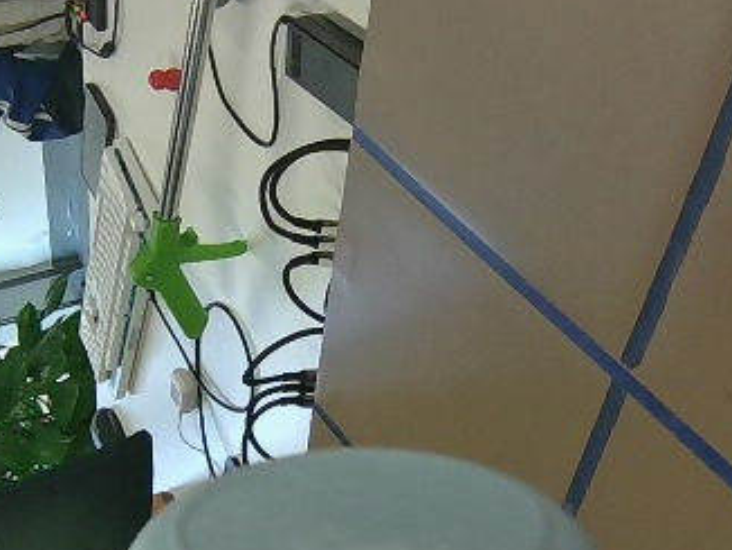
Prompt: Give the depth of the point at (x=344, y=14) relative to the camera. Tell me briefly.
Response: The camera is separated from the point at (x=344, y=14) by 760 mm.

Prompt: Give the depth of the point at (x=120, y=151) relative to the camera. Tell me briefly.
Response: The camera is separated from the point at (x=120, y=151) by 1202 mm.

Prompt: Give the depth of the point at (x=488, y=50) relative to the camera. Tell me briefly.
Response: The camera is separated from the point at (x=488, y=50) by 526 mm.

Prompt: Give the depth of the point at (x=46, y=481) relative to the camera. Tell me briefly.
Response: The camera is separated from the point at (x=46, y=481) by 925 mm.

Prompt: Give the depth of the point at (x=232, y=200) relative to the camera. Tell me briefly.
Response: The camera is separated from the point at (x=232, y=200) by 1002 mm.

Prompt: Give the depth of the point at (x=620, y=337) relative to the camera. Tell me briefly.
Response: The camera is separated from the point at (x=620, y=337) by 501 mm.

